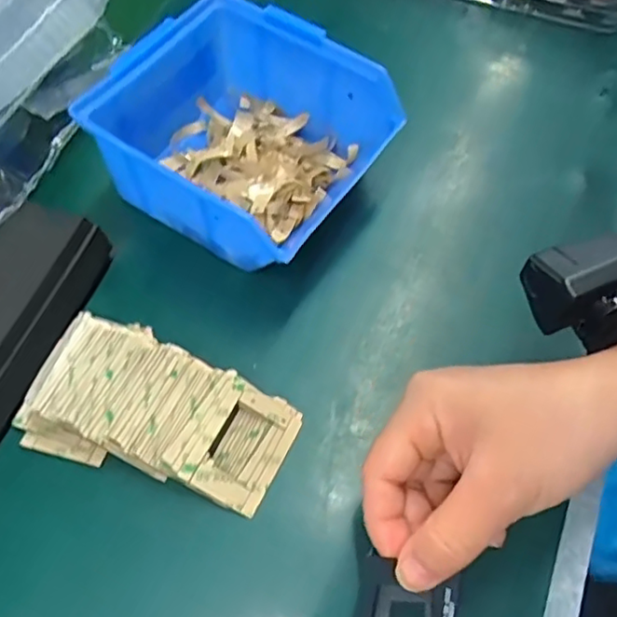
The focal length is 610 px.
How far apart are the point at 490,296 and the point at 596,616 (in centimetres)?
19.5

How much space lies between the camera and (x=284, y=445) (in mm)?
293

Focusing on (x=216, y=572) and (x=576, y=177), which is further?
(x=576, y=177)

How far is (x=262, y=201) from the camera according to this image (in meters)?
0.334

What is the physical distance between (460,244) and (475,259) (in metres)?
0.013

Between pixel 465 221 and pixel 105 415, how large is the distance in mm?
227

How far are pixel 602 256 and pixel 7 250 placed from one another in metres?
0.278

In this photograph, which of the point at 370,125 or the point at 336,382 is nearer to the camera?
the point at 336,382

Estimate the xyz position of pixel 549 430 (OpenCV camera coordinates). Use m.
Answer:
(0.088, 0.044, 0.216)

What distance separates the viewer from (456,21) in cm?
47.1

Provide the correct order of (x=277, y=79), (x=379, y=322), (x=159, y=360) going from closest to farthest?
(x=159, y=360) → (x=379, y=322) → (x=277, y=79)

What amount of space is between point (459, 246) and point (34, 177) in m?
0.237

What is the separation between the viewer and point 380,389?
311mm

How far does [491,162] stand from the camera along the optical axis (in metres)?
0.385

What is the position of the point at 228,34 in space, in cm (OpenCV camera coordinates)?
(-4.6, -15.9, 37.0)

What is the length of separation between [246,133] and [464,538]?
0.249 metres

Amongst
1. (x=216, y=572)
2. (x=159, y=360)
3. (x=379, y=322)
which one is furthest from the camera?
(x=379, y=322)

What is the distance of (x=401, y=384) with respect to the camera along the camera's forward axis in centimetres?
31.4

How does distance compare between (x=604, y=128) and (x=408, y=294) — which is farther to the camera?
(x=604, y=128)

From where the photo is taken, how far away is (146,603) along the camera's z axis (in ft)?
0.859

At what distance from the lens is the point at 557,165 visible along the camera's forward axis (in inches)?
15.19

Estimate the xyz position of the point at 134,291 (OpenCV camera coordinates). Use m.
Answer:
(-0.093, -0.009, 0.339)

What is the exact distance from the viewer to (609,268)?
0.789 feet
